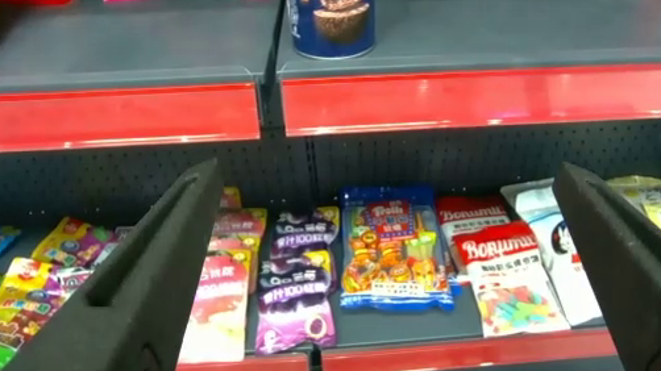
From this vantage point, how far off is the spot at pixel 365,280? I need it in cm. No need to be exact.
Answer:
61 centimetres
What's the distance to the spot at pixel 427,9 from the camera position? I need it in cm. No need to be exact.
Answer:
39 centimetres
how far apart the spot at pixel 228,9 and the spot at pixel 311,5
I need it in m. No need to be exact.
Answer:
0.14 metres
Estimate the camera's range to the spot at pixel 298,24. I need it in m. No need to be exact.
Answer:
0.32 metres
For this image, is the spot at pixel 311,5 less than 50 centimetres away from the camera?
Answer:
yep
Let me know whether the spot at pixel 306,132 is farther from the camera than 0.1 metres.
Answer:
yep
